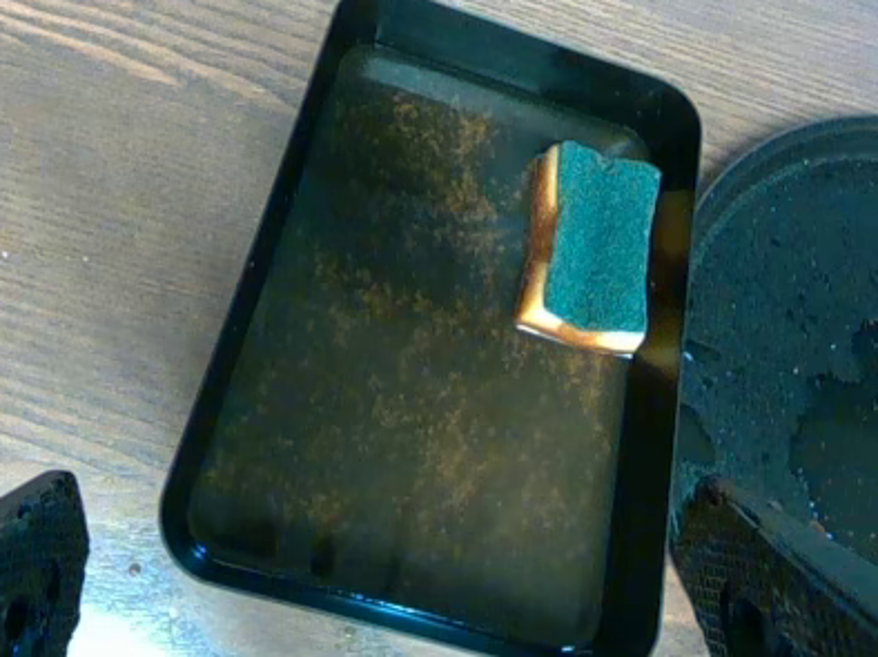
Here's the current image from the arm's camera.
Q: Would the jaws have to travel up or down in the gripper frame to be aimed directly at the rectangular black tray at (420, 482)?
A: down
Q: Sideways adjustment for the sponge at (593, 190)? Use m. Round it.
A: 0.10 m to the right
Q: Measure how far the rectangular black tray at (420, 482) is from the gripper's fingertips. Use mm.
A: 213 mm
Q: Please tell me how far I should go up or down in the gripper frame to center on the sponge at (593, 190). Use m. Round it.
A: 0.05 m down
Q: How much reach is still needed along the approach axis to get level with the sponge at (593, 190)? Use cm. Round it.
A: 25 cm
